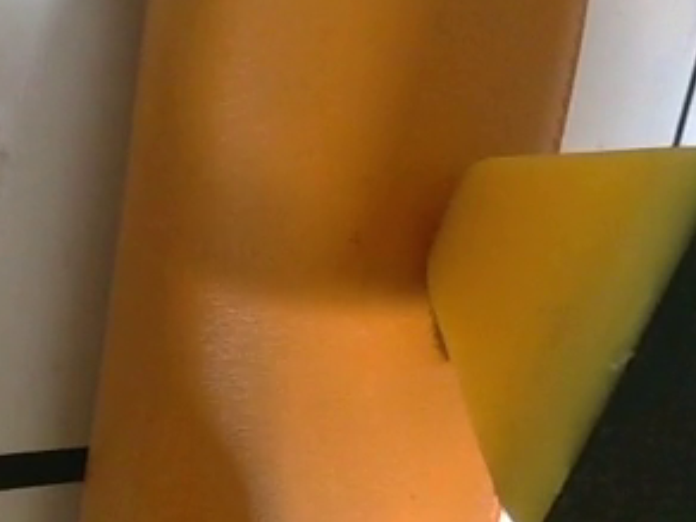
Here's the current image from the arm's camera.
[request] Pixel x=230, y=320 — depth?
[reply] ~9.3 cm
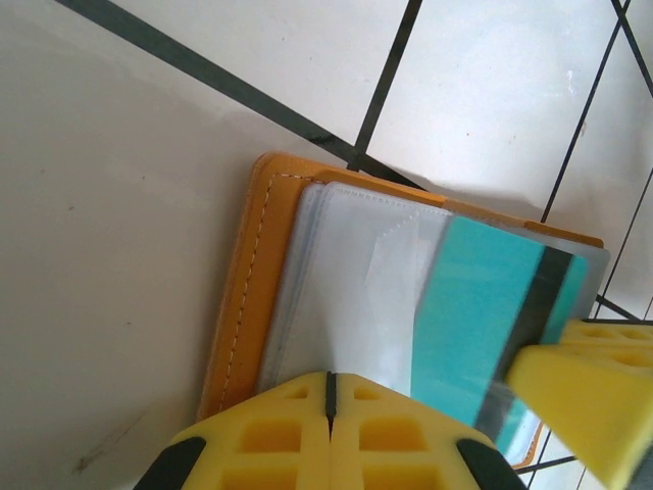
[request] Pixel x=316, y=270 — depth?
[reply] ~8.3 cm
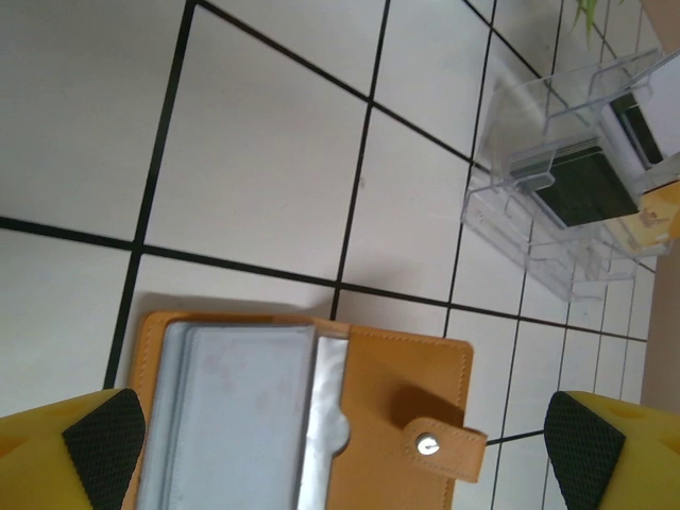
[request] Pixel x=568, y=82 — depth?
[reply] ~38.4 cm
